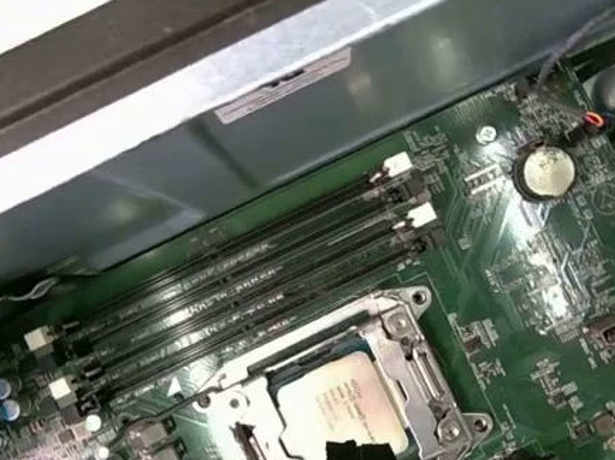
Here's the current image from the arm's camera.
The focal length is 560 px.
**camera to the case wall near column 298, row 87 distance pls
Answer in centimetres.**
Estimated at 12.1 centimetres.

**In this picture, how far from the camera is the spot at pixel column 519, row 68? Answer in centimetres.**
Its depth is about 21.3 centimetres.

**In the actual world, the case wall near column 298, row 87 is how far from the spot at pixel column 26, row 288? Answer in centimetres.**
~13.4 centimetres

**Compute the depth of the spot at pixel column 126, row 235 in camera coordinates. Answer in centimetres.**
About 19.4 centimetres from the camera.

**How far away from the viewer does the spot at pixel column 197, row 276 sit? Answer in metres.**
0.222 metres.

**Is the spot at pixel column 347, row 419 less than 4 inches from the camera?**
No.

